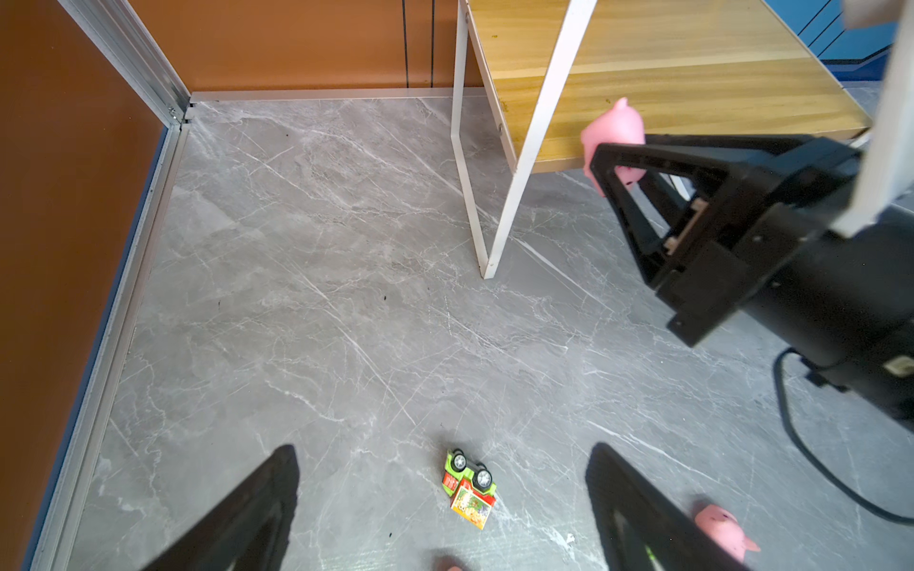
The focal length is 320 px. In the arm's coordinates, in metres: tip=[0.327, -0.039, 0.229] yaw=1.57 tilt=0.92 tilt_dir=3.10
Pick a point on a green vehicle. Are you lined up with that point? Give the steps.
Green vehicle: at (467, 482)
Spot straight below the gripper: (430, 451)
Error right in the image ≈ 0.030 m
Error up in the image ≈ -0.020 m
Image right, in the arm's axes = (cos(yaw), sin(yaw)) = (cos(1.57), sin(1.57)) = (0.001, 1.000)
Image up, in the arm's axes = (-sin(yaw), cos(yaw)) = (-1.000, 0.001)
Move = error right × image right + error up × image up = 0.030 × (0.001, 1.000) + (-0.020) × (-1.000, 0.001) = (0.020, 0.030) m
Goal = tip + move = (0.327, -0.039) + (0.020, 0.030) = (0.347, -0.009) m
Length of the move = √(0.020² + 0.030²) = 0.036 m
Lined up (within 0.02 m)? 0.036 ≥ 0.02, so no
